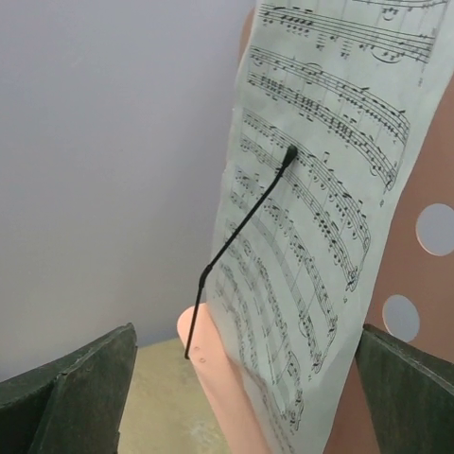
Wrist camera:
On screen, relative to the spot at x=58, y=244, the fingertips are lower.
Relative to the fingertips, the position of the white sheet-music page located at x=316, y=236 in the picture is higher.
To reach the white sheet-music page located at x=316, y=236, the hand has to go right.
